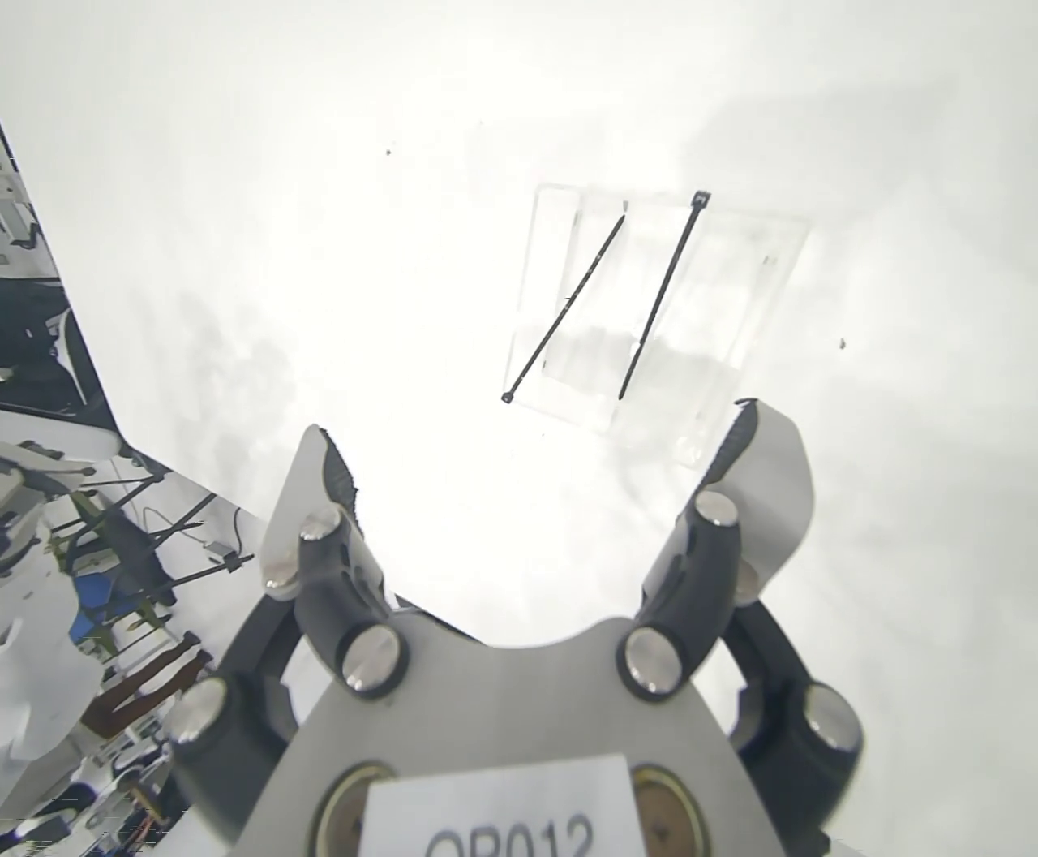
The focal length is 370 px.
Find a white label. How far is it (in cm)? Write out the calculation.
Pixel: (574, 807)
Edges: (366, 805), (635, 805)
Span in the image = 635 - 366 = 269 px
Actual span: about 3.3 cm
Depth = focal length * actual span / span in the image = 370 * 3.3 / 269 = 4.5 cm
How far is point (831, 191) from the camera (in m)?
0.14
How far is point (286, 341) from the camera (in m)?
0.30
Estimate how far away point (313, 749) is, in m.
0.05
